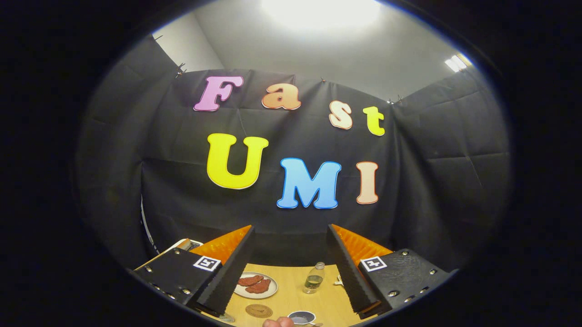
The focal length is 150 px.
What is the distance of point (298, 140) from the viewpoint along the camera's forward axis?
2.661 ft

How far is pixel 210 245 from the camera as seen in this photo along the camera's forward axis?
90mm

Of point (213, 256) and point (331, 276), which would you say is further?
point (331, 276)

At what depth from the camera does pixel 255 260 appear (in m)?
0.668

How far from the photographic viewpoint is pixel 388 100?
3.436 feet

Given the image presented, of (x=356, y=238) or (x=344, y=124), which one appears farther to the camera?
(x=344, y=124)

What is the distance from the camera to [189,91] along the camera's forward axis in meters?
0.661

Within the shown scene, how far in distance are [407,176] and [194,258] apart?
116.2 cm

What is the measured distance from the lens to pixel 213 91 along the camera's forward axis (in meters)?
0.716

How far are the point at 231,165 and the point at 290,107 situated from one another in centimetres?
51.8

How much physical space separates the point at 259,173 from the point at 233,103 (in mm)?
502

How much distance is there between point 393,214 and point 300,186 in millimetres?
772

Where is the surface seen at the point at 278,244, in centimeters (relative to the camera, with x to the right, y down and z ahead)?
(-9.2, 47.0, 71.3)

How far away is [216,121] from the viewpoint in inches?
27.88

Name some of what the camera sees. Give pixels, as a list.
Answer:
- small clear juice bottle (313, 278)
- tabletop (291, 301)

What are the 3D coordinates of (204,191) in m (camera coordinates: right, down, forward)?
(-0.464, 0.132, 0.658)

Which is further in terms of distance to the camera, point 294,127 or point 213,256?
point 294,127

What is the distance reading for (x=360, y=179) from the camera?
87.2 cm
